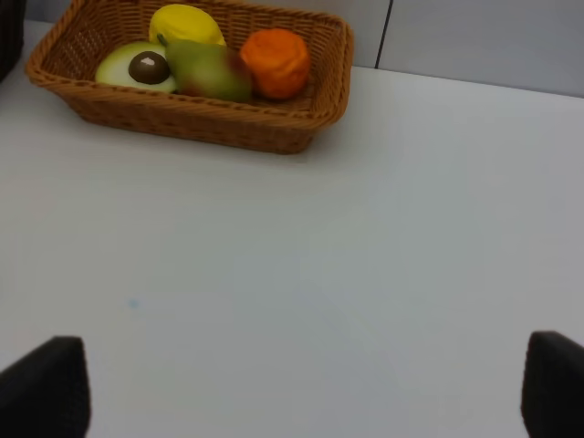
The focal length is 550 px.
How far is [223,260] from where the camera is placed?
459mm

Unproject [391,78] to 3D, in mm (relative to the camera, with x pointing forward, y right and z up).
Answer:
(662, 121, 173)

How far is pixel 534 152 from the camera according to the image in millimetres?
588

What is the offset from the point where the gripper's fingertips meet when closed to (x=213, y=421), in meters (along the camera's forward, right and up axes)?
(0.249, -0.056, -0.101)

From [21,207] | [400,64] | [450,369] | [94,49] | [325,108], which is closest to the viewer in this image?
[450,369]

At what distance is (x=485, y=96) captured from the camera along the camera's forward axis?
2.139 ft

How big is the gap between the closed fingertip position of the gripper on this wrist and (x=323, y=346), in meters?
0.300

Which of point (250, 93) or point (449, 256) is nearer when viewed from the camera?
point (449, 256)

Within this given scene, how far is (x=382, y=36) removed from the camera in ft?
2.102

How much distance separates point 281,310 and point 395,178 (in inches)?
7.67

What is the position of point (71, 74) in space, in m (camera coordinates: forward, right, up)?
(0.552, -0.218, 0.147)

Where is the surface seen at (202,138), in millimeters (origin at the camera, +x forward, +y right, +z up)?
(542, -87, 83)

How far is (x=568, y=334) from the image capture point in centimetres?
43.8

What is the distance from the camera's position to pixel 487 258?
48.4cm

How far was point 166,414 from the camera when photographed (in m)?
0.369

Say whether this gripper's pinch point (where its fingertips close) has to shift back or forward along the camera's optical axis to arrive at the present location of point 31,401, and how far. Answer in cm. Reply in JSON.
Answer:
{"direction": "back", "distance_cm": 2.5}

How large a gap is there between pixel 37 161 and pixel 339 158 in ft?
0.948

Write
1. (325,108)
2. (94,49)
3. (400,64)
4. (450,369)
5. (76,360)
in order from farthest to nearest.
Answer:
(400,64) > (94,49) > (325,108) > (450,369) > (76,360)

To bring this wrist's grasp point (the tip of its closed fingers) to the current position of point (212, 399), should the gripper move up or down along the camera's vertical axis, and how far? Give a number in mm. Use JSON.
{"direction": "down", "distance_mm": 90}

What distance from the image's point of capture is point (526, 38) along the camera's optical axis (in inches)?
24.39

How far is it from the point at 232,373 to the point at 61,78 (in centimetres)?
30.0

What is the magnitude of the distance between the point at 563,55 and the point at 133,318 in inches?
21.41

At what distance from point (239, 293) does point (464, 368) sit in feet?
0.589

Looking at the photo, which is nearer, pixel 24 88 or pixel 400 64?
pixel 24 88

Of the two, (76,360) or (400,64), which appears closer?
(76,360)

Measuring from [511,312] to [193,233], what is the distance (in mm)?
271

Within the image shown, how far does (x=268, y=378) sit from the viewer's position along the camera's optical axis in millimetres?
392
